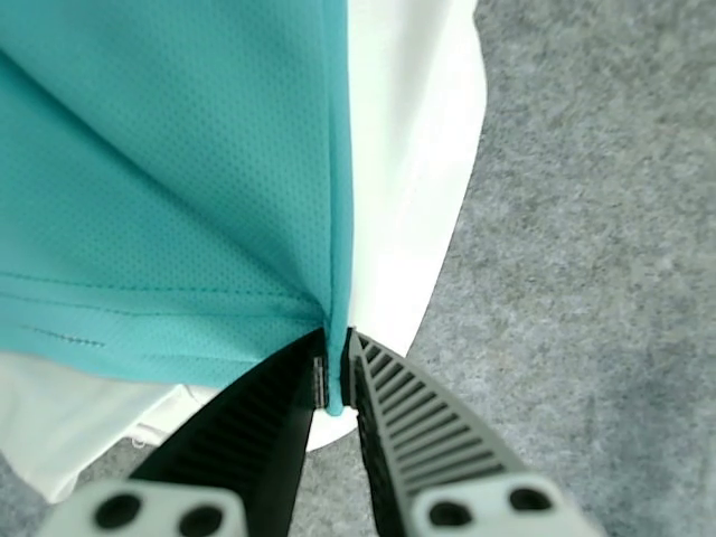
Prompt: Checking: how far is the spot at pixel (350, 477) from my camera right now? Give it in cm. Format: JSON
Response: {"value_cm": 18.2}

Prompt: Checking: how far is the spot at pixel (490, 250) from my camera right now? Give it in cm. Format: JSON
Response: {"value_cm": 16.1}

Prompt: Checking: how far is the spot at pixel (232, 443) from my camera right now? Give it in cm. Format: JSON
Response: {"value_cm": 8.9}

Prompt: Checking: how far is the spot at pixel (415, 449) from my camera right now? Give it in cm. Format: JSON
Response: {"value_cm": 8.5}

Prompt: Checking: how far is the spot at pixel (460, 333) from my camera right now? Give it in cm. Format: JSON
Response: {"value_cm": 16.8}

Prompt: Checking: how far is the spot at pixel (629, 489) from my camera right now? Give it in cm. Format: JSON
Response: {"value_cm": 18.2}

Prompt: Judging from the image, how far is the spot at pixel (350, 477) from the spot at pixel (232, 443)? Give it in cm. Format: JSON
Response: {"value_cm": 10.5}

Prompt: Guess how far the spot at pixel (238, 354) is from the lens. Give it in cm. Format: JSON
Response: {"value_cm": 14.2}

